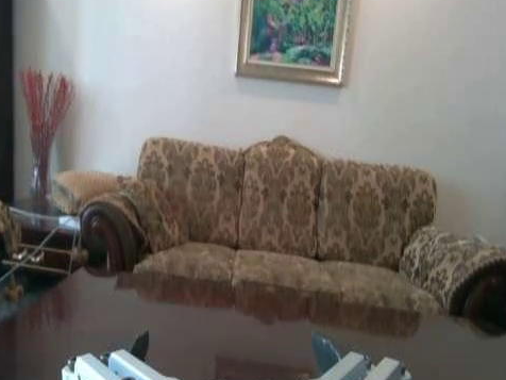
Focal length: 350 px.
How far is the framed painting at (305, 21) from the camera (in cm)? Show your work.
True size ≈ 78.2 cm
Opposite edges: (241, 16), (349, 26)
Size in the image = √((349 - 241)² + (26 - 16)²) = 108 px
Depth = focal length · true size / size in the image = 350 · 78.2 / 108 = 253.4 cm
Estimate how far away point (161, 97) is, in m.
2.701
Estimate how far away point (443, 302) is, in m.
1.706
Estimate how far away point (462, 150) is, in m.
2.490
